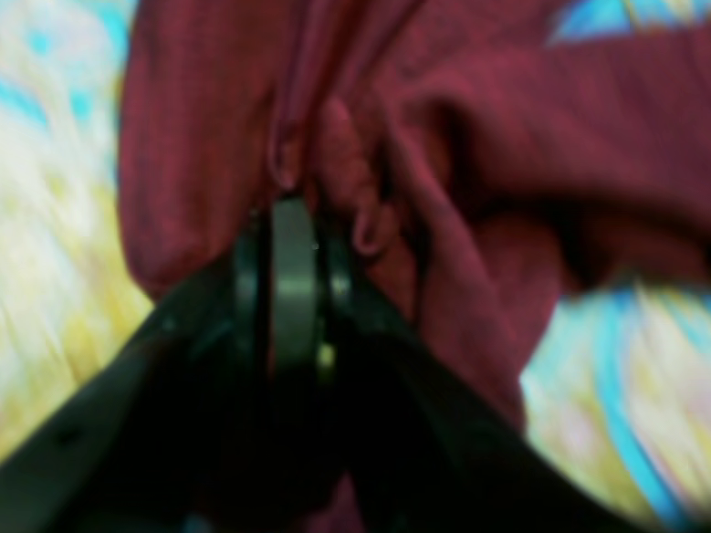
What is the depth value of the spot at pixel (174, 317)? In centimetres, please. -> 8.4 centimetres.
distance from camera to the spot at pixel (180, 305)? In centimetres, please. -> 8.7 centimetres.
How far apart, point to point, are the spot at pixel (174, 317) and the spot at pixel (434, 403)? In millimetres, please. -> 46 millimetres.
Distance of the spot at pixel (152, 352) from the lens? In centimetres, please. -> 7.4 centimetres.
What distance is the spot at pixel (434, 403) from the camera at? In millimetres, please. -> 71 millimetres.
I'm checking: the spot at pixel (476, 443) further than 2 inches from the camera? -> Yes.
